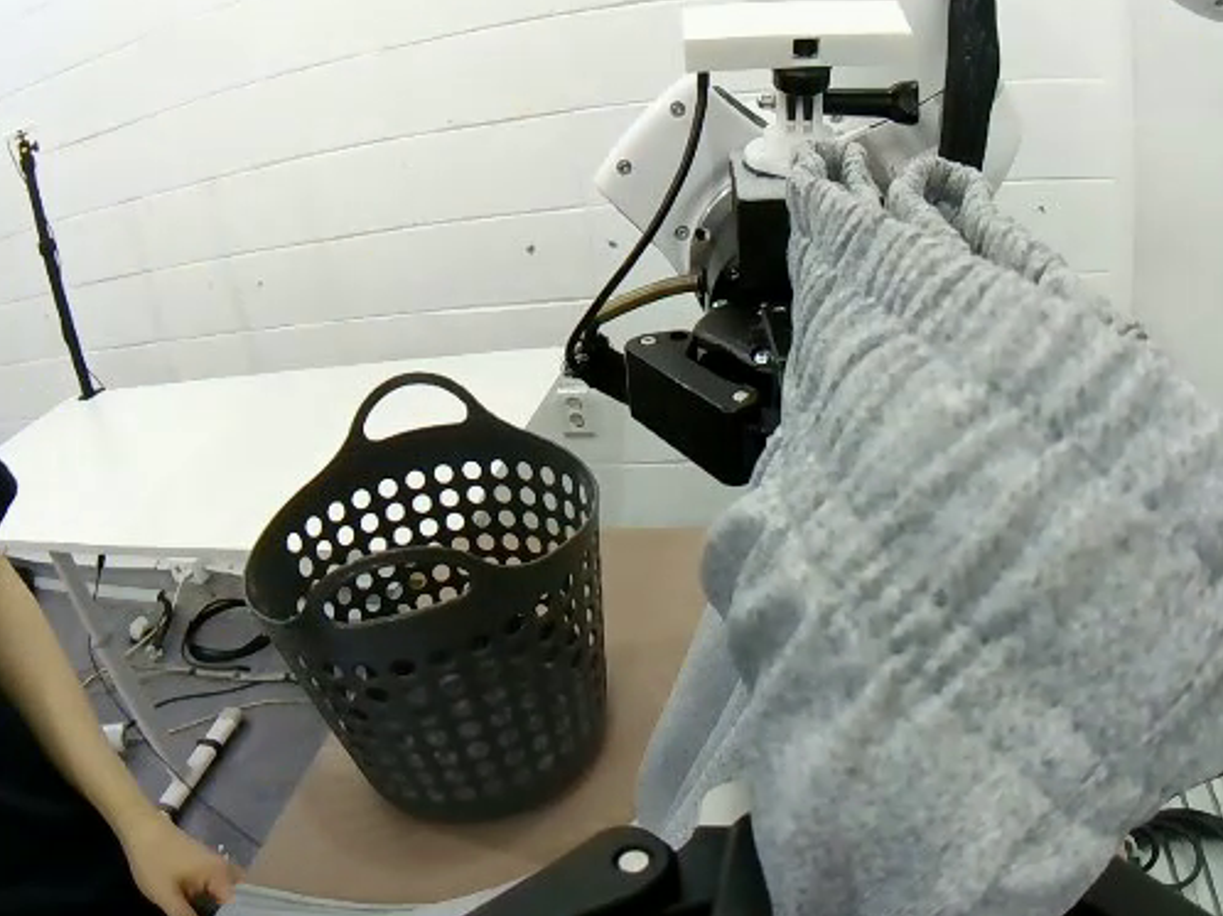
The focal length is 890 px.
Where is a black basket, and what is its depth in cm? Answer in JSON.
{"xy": [384, 585], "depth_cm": 62.6}
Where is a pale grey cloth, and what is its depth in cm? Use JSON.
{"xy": [1017, 590], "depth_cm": 7.9}
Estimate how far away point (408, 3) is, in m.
1.681
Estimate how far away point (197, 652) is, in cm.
221.6
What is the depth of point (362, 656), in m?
0.458
